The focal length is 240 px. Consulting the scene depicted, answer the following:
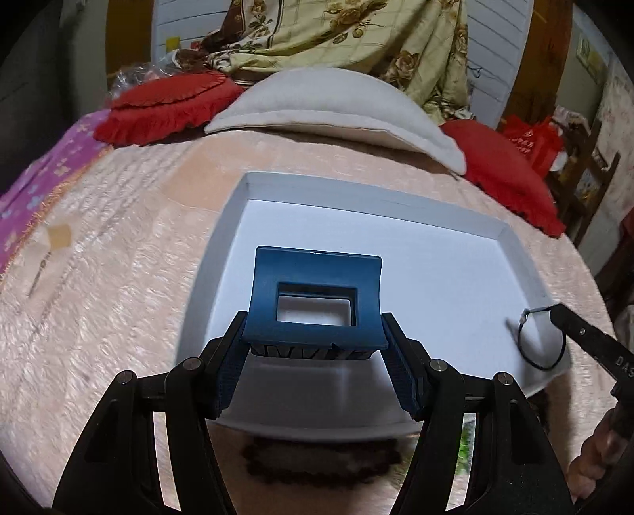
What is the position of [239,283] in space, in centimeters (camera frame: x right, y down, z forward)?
(-5.5, 1.7, 17.4)

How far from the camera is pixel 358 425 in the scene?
12.0 cm

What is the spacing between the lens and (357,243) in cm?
21.8

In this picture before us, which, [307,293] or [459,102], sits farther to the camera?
[459,102]

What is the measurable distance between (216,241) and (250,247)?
0.119 feet

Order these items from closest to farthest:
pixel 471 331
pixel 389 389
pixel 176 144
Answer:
pixel 389 389
pixel 471 331
pixel 176 144

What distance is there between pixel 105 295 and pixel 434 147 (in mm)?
451

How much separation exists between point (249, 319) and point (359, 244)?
141mm

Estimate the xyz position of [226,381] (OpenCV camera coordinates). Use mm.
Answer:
(-31, 43, 76)

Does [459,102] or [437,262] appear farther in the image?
[459,102]

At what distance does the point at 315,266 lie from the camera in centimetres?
11.7

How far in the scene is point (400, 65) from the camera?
628 millimetres

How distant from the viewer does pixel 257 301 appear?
0.109m

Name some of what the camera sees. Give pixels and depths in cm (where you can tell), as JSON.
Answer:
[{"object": "white shallow box", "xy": [431, 221], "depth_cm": 25.4}, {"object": "cream pillow", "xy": [337, 103], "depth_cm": 31.4}, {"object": "wooden chair", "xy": [583, 174]}, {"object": "dark bead bracelet", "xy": [562, 351]}, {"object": "peach quilted bedspread", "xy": [118, 277], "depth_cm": 15.4}]

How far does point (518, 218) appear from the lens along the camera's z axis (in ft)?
1.120

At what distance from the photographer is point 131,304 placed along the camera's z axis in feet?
0.474

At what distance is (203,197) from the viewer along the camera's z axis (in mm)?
231

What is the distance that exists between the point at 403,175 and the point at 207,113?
1.073ft
